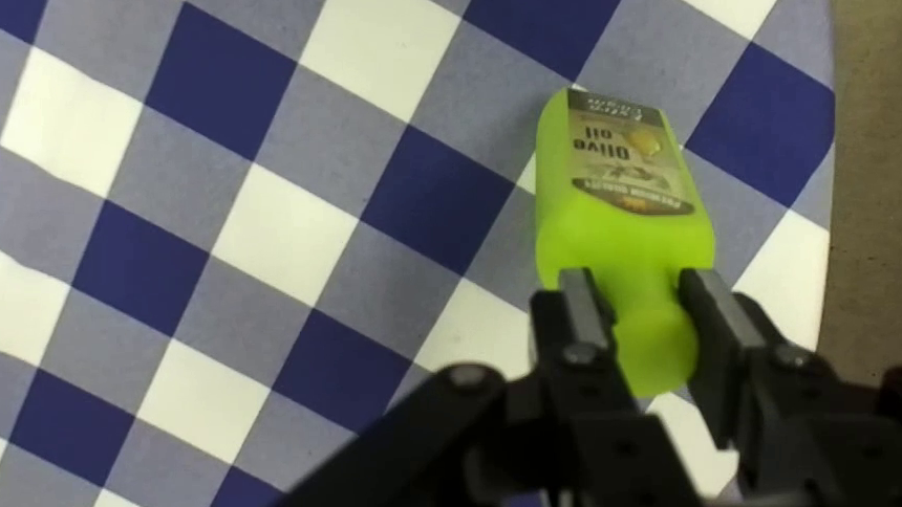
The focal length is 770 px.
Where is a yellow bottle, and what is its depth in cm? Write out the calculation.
Position in the image: (622, 220)
Edge pixels: (536, 241), (713, 241)
Size in the image = 713 - 536 = 177 px
True size: about 4.0 cm
Distance = focal length * true size / size in the image = 770 * 4.0 / 177 = 17.4 cm
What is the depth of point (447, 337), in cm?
29.1
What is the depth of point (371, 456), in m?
0.102
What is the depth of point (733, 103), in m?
0.256
